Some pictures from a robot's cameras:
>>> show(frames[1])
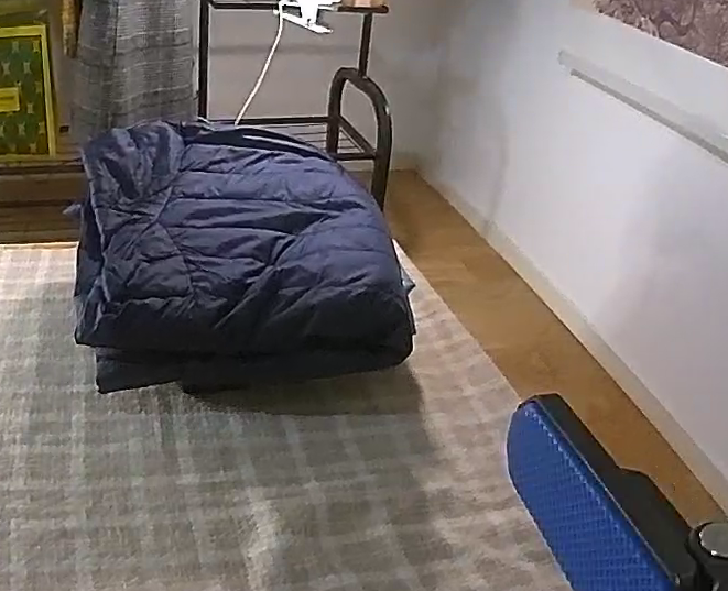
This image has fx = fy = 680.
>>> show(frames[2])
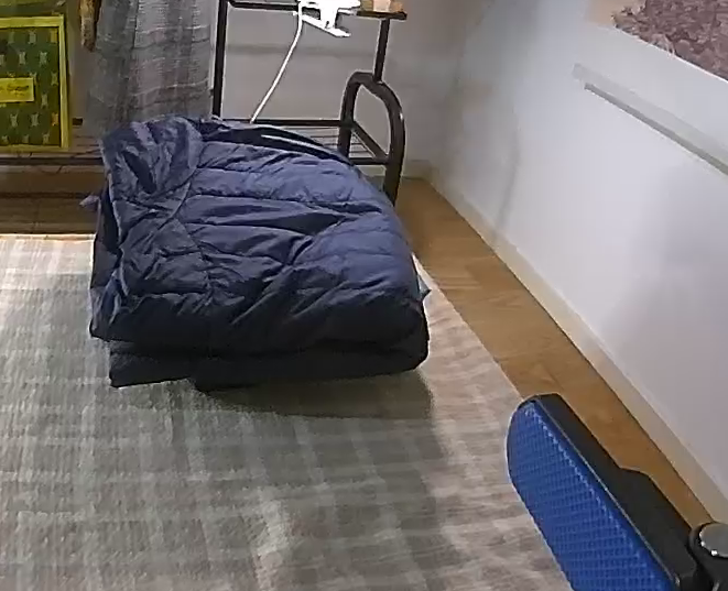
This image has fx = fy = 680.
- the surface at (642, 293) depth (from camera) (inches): 48.3
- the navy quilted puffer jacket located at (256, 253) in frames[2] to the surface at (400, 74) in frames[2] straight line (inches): 53.8
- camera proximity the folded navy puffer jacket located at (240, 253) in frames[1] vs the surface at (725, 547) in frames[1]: surface at (725, 547) in frames[1]
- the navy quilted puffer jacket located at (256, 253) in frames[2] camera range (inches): 23.5
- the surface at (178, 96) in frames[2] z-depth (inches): 45.5
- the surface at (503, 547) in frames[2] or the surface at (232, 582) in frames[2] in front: surface at (232, 582) in frames[2]
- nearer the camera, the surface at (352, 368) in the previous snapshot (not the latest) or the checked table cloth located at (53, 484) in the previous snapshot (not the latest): checked table cloth located at (53, 484) in the previous snapshot (not the latest)
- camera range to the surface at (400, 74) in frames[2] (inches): 71.7
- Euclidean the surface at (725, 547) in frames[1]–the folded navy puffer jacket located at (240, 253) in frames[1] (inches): 21.5
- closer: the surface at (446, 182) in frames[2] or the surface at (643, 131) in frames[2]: surface at (643, 131) in frames[2]
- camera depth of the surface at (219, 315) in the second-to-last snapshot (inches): 21.2
